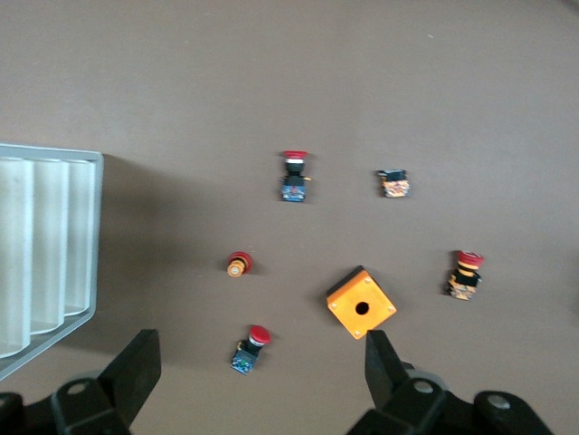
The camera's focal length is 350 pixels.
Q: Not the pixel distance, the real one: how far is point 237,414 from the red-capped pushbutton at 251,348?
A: ~5.9 in
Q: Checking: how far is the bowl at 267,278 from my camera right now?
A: Bowl not visible
